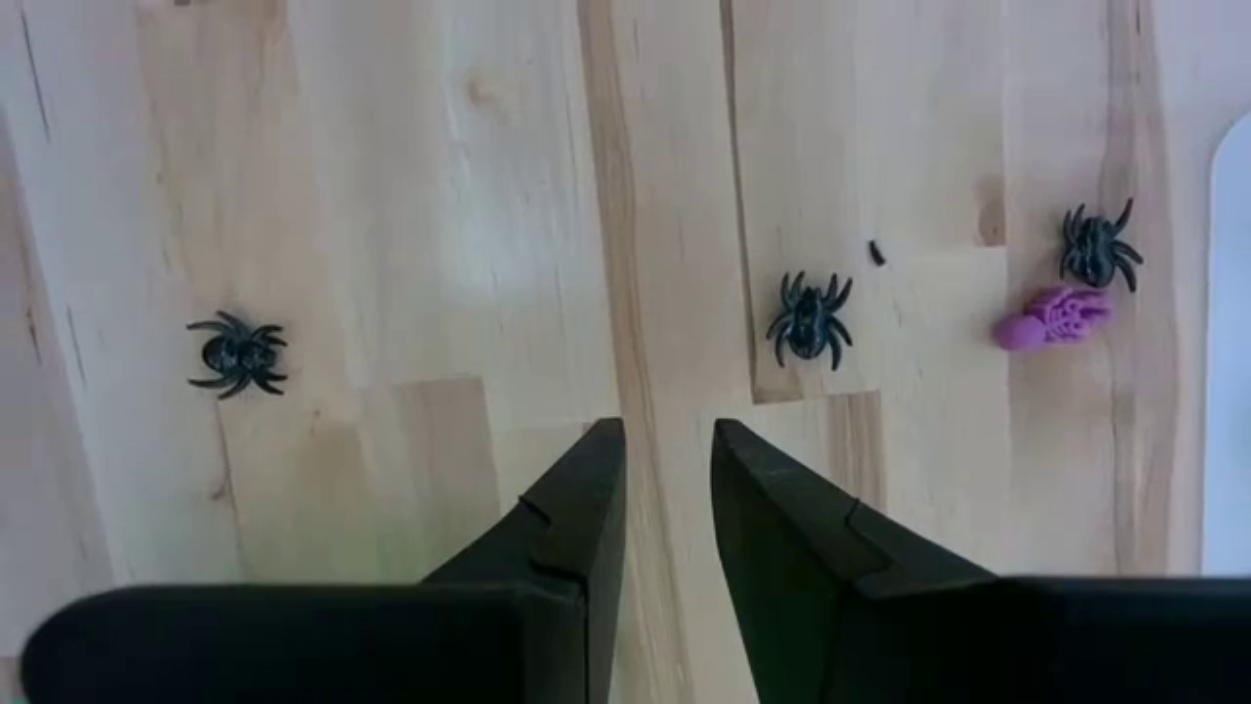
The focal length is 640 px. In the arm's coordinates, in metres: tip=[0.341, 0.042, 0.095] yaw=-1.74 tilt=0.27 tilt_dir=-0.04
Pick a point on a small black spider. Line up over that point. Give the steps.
Small black spider: pixel (1097, 253)
Where the gripper would land: (661, 375)
Error right in the image ≈ 0.140 m
Error up in the image ≈ 0.039 m
Image right, in the arm's axes = (cos(yaw), sin(yaw)) = (cos(-1.74), sin(-1.74)) = (-0.168, -0.986)
Image up, in the arm's axes = (-sin(yaw), cos(yaw)) = (0.986, -0.168)
Move = error right · image right + error up · image up = 0.140 · (-0.168, -0.986) + 0.039 · (0.986, -0.168) = (0.015, -0.145) m
Target = tip + move = (0.341, 0.042) + (0.015, -0.145) = (0.356, -0.103) m
Distance to move = √(0.015² + (-0.145)²) = 0.146 m
Lined up to begin with (within 0.02 m)? 0.146 ≥ 0.02, so no
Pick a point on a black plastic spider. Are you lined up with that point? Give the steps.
Black plastic spider: pixel (241, 354)
Where the gripper would land: (661, 375)
Error right in the image ≈ -0.134 m
Error up in the image ≈ 0.007 m
Image right, in the arm's axes = (cos(yaw), sin(yaw)) = (cos(-1.74), sin(-1.74)) = (-0.168, -0.986)
Image up, in the arm's axes = (-sin(yaw), cos(yaw)) = (0.986, -0.168)
Move = error right · image right + error up · image up = -0.134 · (-0.168, -0.986) + 0.007 · (0.986, -0.168) = (0.029, 0.131) m
Target = tip + move = (0.341, 0.042) + (0.029, 0.131) = (0.370, 0.173) m
Distance to move = √(0.029² + 0.131²) = 0.134 m
Lined up (within 0.02 m)? 0.134 ≥ 0.02, so no
